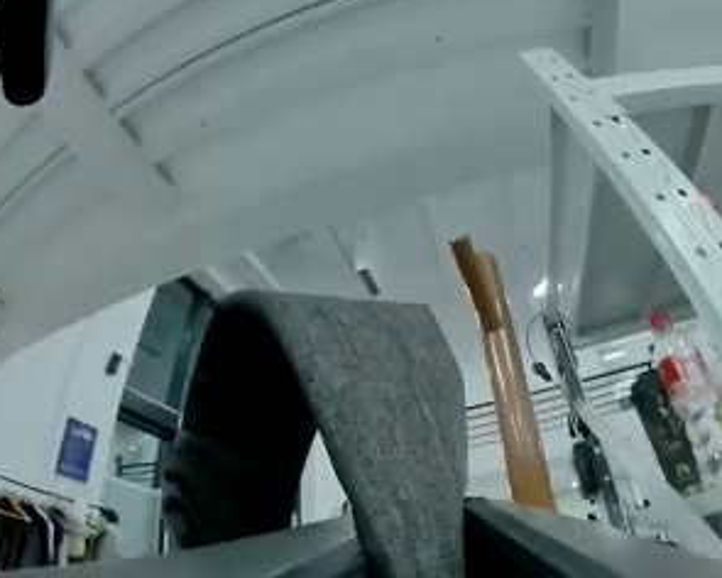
farther from lens, pixel x=265, y=175 or pixel x=613, y=67:
pixel x=265, y=175
distance from camera to pixel x=187, y=233:
147.4 cm
pixel x=613, y=67 distance from pixel x=199, y=184:
167.7 cm
